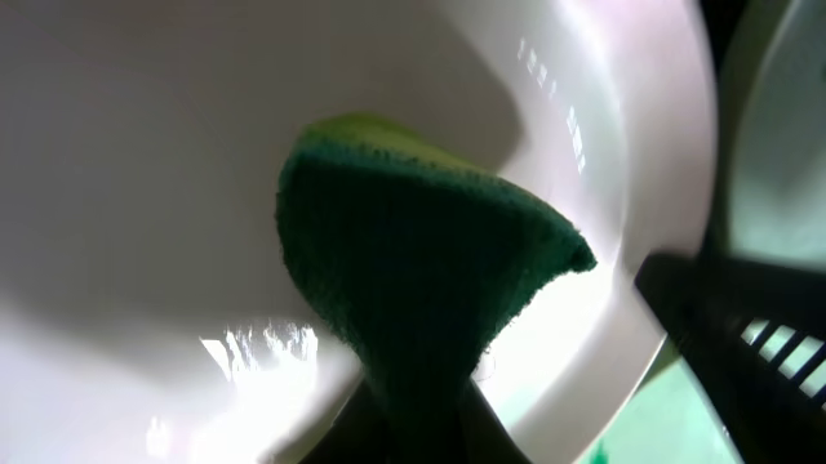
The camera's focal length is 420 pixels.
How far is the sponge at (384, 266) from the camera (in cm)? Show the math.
Real span ~ 4.4 cm
Edges: (278, 193), (492, 340)
Span in pixels = sqrt((492 - 278)**2 + (340 - 193)**2) = 260 px
Distance from the camera = focal length * real span / span in pixels = 420 * 4.4 / 260 = 7.1 cm
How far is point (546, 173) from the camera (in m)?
0.111
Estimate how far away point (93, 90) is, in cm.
6.8
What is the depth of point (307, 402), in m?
0.109
